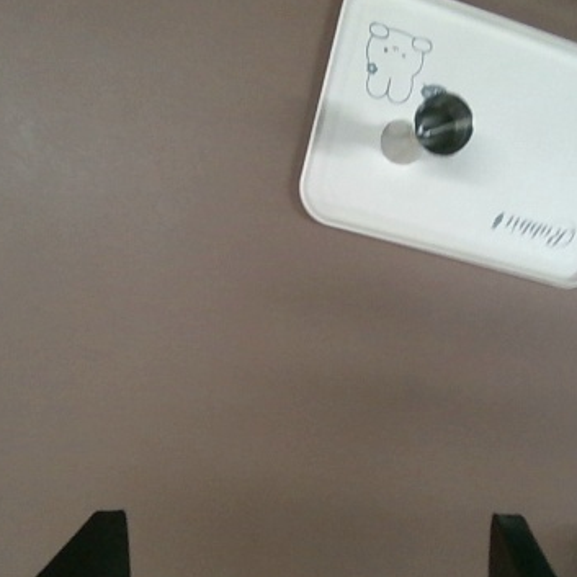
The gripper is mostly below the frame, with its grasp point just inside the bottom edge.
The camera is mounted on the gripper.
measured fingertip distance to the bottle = 14.7 inches.
